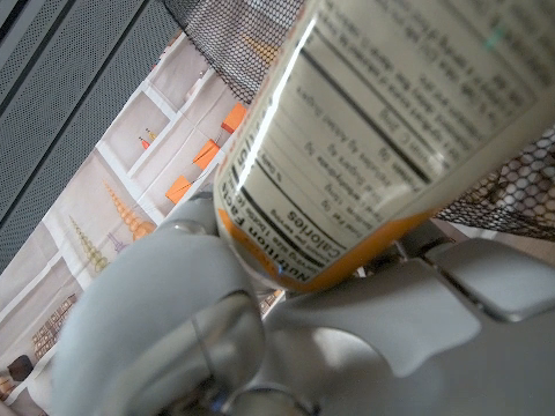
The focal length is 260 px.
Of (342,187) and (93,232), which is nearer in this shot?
(342,187)

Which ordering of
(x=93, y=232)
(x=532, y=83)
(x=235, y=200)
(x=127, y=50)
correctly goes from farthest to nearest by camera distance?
(x=127, y=50)
(x=93, y=232)
(x=235, y=200)
(x=532, y=83)

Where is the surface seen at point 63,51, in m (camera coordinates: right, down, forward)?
(-0.848, -0.572, 1.108)

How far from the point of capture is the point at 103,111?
1.311 meters

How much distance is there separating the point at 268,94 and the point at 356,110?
0.021m

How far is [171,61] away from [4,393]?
2.597 feet

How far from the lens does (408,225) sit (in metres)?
0.064

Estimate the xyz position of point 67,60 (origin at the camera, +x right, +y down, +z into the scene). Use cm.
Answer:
(-84.8, -55.0, 113.0)

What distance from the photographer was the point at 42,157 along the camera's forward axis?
4.037 feet

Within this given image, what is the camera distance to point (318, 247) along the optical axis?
70 mm

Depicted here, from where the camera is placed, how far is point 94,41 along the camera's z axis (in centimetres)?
116.3

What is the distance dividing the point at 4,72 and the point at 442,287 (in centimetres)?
147.8

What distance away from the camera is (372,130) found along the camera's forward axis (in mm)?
53

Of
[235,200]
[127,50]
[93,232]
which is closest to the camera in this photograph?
[235,200]

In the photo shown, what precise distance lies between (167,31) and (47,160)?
78.3cm

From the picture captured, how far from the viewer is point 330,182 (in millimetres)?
60

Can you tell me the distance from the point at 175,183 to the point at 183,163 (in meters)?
0.045

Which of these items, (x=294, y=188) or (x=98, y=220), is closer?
(x=294, y=188)

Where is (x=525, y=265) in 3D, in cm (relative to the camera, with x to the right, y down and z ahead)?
(5.6, 1.2, 5.4)

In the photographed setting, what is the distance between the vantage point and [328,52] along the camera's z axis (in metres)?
0.051

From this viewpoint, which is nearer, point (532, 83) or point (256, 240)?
point (532, 83)

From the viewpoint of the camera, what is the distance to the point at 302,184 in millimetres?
63

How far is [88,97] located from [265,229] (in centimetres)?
151.4
